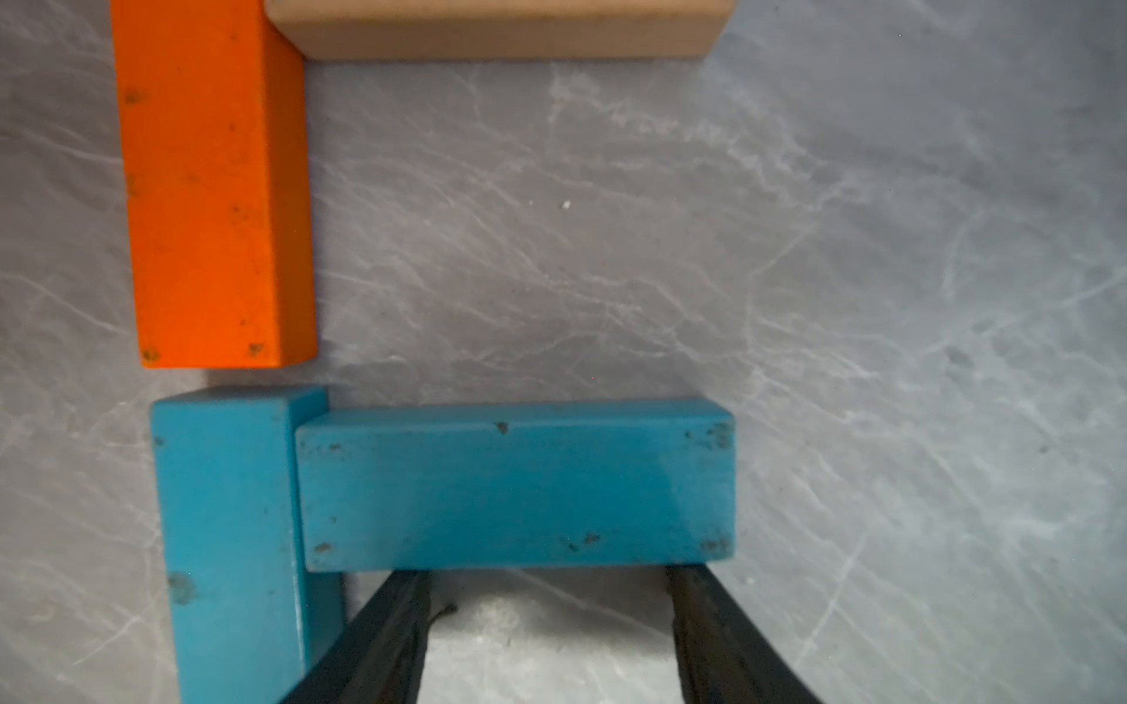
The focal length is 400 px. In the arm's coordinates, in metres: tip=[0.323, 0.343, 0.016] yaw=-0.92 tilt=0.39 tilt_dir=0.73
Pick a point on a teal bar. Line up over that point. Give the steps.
Teal bar: at (516, 482)
Spot straight below the gripper: (554, 563)
Offset right in the picture ≈ -0.007 m
Offset up in the picture ≈ 0.025 m
Picture right, in the arm's axes = (cos(yaw), sin(yaw)) = (cos(-0.92), sin(-0.92)) = (0.606, -0.796)
Picture up, in the arm's axes = (-sin(yaw), cos(yaw)) = (0.796, 0.606)
Move = offset right · picture right + offset up · picture up = -0.007 · (0.606, -0.796) + 0.025 · (0.796, 0.606) = (0.016, 0.021) m
Goal = tip + move = (0.323, 0.343) + (0.016, 0.021) = (0.339, 0.364) m
Length of the move = √(0.016² + 0.021²) = 0.026 m
Lined up to begin with (within 0.02 m)? 0.026 ≥ 0.02, so no
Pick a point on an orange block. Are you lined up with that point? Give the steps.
Orange block: at (212, 184)
Spot straight below the gripper: (554, 563)
Offset right in the picture ≈ -0.066 m
Offset up in the picture ≈ 0.080 m
Picture right, in the arm's axes = (cos(yaw), sin(yaw)) = (cos(-0.92), sin(-0.92)) = (0.606, -0.796)
Picture up, in the arm's axes = (-sin(yaw), cos(yaw)) = (0.796, 0.606)
Move = offset right · picture right + offset up · picture up = -0.066 · (0.606, -0.796) + 0.080 · (0.796, 0.606) = (0.024, 0.101) m
Goal = tip + move = (0.323, 0.343) + (0.024, 0.101) = (0.347, 0.444) m
Length of the move = √(0.024² + 0.101²) = 0.104 m
Lined up (within 0.02 m)? 0.104 ≥ 0.02, so no
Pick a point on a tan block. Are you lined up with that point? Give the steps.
Tan block: at (495, 26)
Spot straight below the gripper: (554, 563)
Offset right in the picture ≈ -0.011 m
Offset up in the picture ≈ 0.109 m
Picture right, in the arm's axes = (cos(yaw), sin(yaw)) = (cos(-0.92), sin(-0.92)) = (0.606, -0.796)
Picture up, in the arm's axes = (-sin(yaw), cos(yaw)) = (0.796, 0.606)
Move = offset right · picture right + offset up · picture up = -0.011 · (0.606, -0.796) + 0.109 · (0.796, 0.606) = (0.080, 0.075) m
Goal = tip + move = (0.323, 0.343) + (0.080, 0.075) = (0.403, 0.418) m
Length of the move = √(0.080² + 0.075²) = 0.110 m
Lined up (within 0.02 m)? 0.110 ≥ 0.02, so no
